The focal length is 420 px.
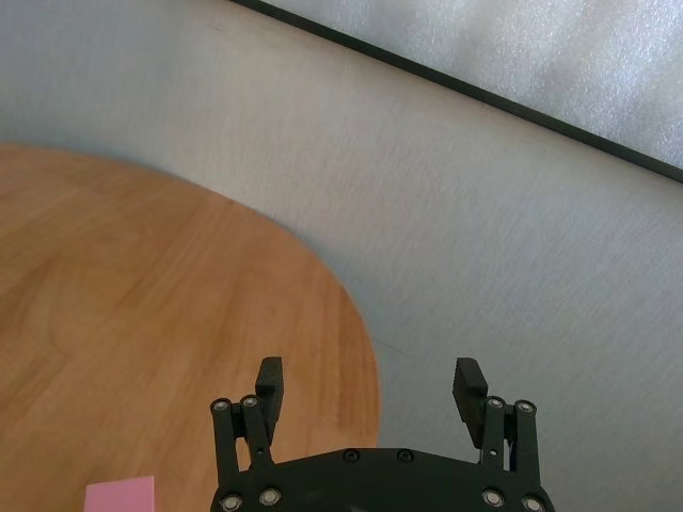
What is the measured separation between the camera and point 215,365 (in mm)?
330

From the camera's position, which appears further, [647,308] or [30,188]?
[647,308]

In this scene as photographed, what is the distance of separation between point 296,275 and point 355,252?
125 millimetres

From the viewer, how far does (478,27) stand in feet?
1.377

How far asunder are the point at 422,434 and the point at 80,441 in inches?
21.37

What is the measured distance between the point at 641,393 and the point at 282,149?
57.3 centimetres

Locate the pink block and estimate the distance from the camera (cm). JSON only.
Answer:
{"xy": [118, 496], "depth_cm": 20.2}

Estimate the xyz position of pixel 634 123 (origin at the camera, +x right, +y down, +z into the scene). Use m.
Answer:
(0.296, -0.137, 0.421)

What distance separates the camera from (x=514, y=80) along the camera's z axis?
0.431 m

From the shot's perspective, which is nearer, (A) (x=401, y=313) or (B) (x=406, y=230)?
(B) (x=406, y=230)

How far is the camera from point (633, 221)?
47.4 centimetres

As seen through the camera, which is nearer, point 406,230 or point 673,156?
point 673,156

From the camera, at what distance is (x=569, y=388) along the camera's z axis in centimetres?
57.7

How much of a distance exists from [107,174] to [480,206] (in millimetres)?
472

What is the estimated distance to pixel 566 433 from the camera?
23.87 inches

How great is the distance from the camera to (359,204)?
551mm

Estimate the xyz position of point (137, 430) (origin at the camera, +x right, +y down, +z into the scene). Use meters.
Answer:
(-0.129, 0.109, 0.265)

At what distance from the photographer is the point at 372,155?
1.711 feet
